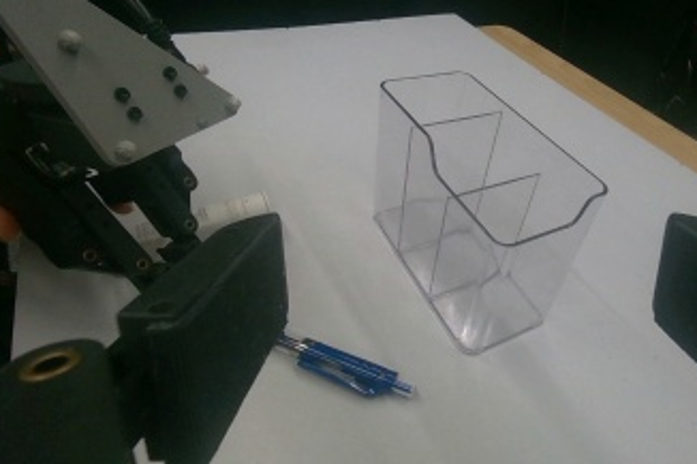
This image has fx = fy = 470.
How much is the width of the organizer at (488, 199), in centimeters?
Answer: 13.2
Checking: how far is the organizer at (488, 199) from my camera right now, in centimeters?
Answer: 24.0
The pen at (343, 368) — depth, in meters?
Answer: 0.229
